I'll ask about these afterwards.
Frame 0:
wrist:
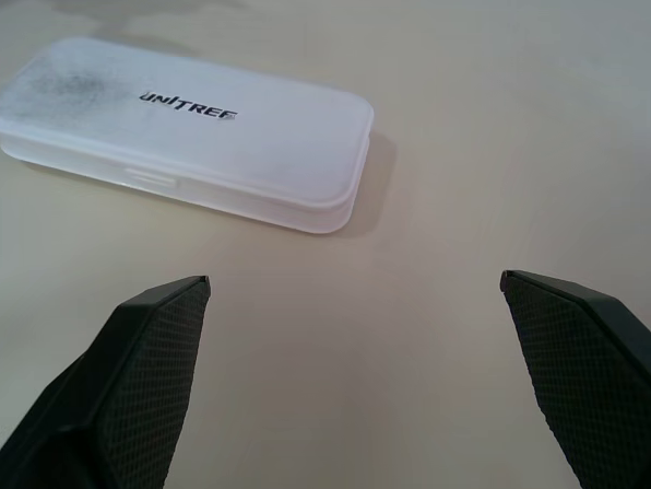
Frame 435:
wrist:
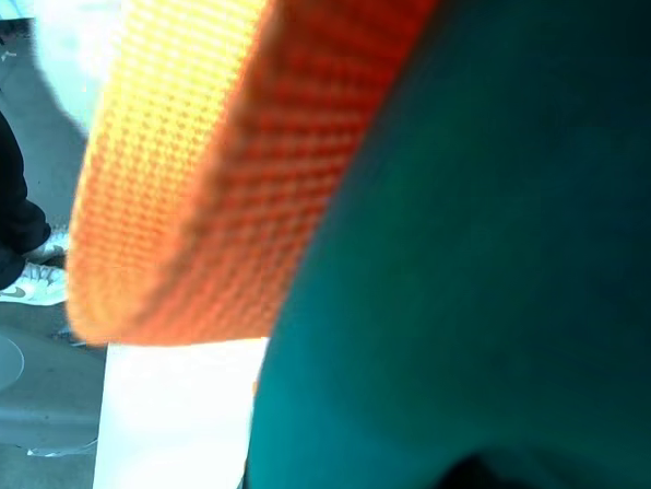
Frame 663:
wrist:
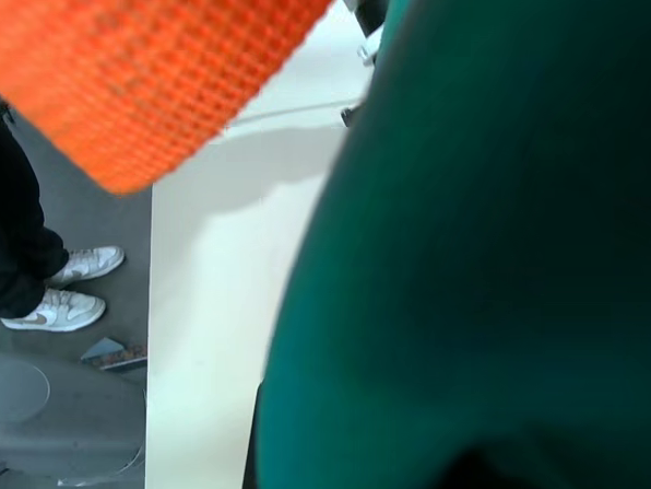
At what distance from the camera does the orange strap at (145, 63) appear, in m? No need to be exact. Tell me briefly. Somewhere near 0.06 m.
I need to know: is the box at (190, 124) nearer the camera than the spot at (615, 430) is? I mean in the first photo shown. Nope
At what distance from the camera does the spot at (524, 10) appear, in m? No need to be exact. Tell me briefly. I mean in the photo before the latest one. 0.06 m or so.
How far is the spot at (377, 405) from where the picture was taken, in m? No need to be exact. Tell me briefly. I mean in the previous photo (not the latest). 0.06 m, roughly.
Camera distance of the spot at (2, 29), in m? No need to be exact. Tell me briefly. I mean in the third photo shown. Close to 0.06 m.
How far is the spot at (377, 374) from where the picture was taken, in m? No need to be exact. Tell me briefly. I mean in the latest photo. Depth: 0.06 m.
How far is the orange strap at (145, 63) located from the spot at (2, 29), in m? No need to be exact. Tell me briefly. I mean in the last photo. Just about 0.02 m.
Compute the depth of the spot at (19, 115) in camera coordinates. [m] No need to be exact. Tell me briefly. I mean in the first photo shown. 0.19 m.
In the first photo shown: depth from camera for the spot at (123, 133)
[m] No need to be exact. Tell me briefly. It's about 0.19 m away.
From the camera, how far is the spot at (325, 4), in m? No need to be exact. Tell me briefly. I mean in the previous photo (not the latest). Somewhere near 0.07 m.
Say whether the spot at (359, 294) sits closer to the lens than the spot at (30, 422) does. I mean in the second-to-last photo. Yep
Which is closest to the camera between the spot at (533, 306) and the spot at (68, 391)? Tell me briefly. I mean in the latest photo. The spot at (533, 306), by the look of it.
